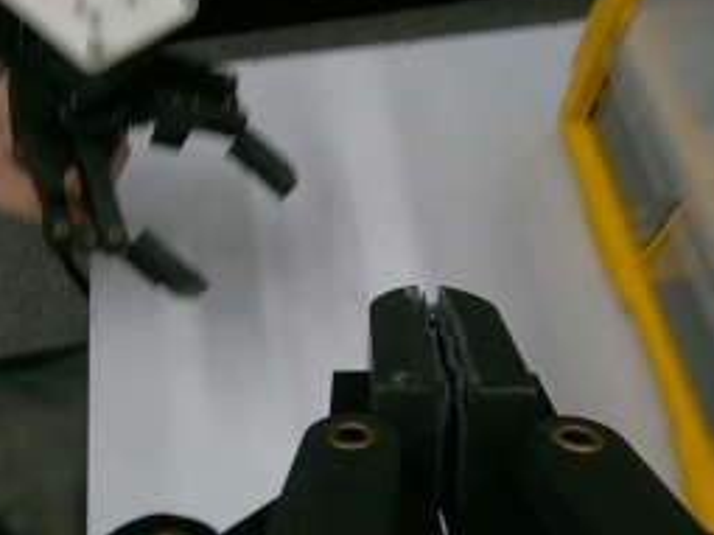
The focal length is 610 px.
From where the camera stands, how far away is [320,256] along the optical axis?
419mm

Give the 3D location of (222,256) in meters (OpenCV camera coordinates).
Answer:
(-0.092, -0.007, 0.419)

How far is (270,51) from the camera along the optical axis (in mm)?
1394

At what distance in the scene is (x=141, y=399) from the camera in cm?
37.0

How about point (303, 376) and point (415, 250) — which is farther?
point (415, 250)

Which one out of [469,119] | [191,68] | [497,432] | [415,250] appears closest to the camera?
[497,432]

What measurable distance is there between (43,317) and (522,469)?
116.9 cm

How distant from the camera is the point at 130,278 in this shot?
0.408 meters

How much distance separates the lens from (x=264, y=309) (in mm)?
400

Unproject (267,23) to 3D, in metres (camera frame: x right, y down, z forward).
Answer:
(-0.187, -0.509, 1.293)

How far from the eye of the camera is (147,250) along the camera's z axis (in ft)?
0.916

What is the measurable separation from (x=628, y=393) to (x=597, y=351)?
0.031 metres

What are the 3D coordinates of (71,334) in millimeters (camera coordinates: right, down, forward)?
(-499, 118, 1066)

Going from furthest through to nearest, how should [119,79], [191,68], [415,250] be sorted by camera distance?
[415,250], [191,68], [119,79]

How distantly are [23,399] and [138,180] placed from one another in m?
0.179

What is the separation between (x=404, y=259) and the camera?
416mm

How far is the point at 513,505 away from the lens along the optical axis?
0.072 metres

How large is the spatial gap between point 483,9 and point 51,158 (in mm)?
1206

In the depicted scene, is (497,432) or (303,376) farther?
(303,376)

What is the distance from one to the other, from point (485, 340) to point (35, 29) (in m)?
0.248

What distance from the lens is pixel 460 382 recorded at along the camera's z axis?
7.9cm

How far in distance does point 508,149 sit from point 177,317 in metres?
0.269

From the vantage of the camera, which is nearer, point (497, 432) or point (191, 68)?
point (497, 432)
